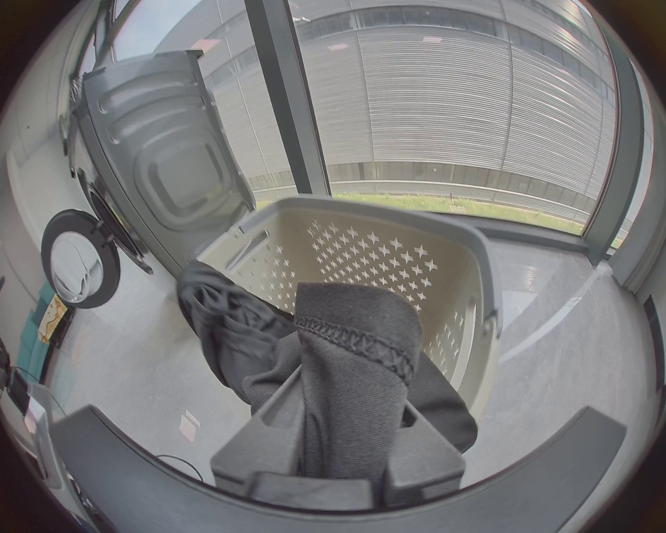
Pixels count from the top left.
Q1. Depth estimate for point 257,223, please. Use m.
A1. about 0.344 meters

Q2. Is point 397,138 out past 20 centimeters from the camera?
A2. yes

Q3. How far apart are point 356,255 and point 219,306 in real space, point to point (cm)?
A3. about 23.5 centimeters

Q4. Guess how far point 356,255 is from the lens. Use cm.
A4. about 32.6 centimeters

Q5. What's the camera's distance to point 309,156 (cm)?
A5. about 62.1 centimeters

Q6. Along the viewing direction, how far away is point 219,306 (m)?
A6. about 0.165 meters

